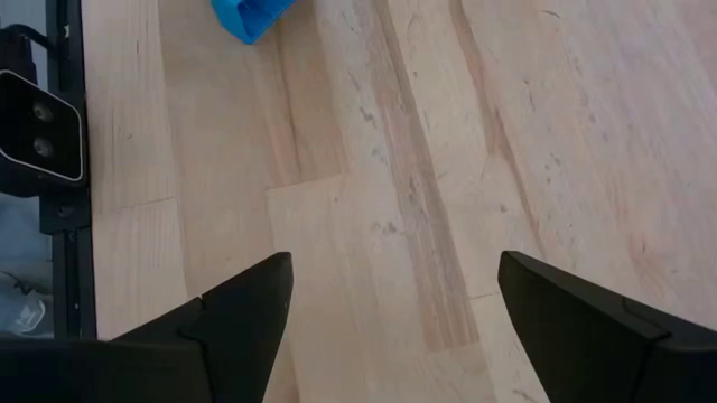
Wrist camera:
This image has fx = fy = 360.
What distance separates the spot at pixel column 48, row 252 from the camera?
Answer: 186 mm
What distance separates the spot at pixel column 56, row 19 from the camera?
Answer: 217 mm
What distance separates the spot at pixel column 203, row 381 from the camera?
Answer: 59 mm
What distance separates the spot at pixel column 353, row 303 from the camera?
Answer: 185 mm
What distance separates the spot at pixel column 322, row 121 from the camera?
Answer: 210 mm
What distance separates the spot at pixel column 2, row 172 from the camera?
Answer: 151 mm
